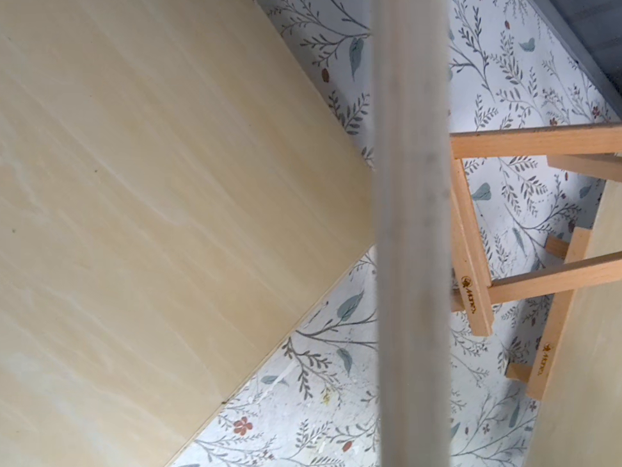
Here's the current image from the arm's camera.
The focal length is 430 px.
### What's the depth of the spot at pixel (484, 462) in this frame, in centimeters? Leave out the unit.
46.6

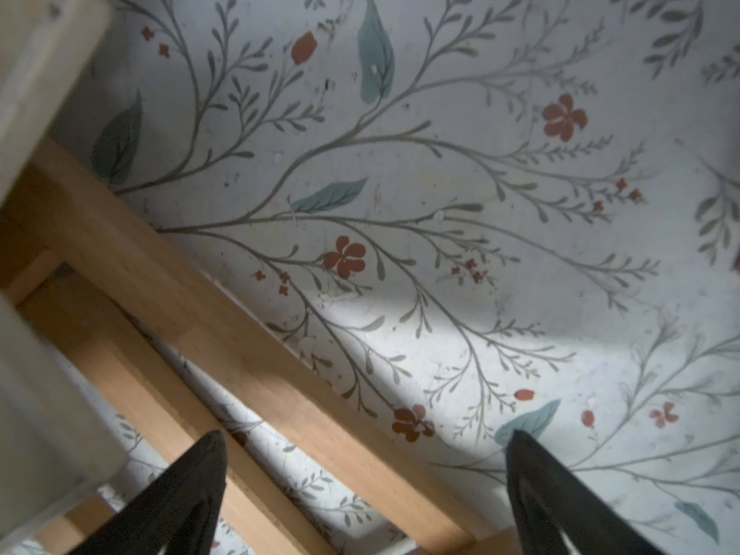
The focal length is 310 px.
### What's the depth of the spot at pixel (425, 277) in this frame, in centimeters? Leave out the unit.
12.4

